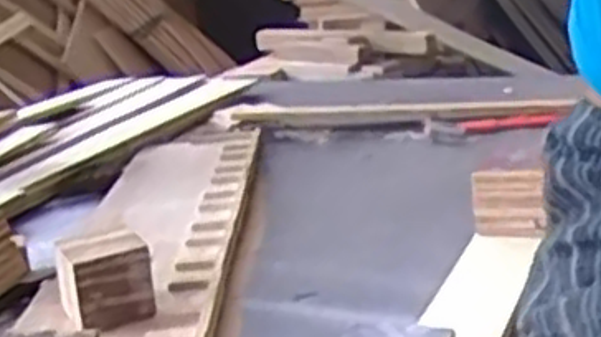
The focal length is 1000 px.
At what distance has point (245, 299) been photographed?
1095 mm

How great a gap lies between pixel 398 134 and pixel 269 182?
12.86 inches

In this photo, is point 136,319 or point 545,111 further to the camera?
point 545,111

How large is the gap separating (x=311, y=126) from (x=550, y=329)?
4.876 ft

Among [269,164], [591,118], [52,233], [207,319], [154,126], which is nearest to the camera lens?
[591,118]

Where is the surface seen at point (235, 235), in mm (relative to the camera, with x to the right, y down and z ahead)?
(-84, 86, 1287)

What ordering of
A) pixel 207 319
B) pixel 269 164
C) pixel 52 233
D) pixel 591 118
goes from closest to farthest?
pixel 591 118 → pixel 207 319 → pixel 52 233 → pixel 269 164

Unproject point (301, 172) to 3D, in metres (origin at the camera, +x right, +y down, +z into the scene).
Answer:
(0.001, 0.007, 1.614)

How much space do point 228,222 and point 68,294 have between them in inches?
13.35

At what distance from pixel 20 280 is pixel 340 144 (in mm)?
745

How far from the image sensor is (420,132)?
5.784 feet

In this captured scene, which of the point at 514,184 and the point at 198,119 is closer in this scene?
the point at 514,184

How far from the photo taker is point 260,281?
115.8 centimetres

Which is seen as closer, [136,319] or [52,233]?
[136,319]

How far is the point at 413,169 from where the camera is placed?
1.63 meters

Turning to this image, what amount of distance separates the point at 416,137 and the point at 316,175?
23.7 cm

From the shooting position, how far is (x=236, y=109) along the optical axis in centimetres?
204.9

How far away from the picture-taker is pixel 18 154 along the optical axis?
1.71 m

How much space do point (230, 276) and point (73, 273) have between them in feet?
0.71

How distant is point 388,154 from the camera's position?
5.601 feet

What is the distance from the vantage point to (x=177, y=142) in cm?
189.1

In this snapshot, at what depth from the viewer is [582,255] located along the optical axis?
1.363ft

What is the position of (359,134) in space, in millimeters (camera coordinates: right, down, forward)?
(106, -61, 1808)
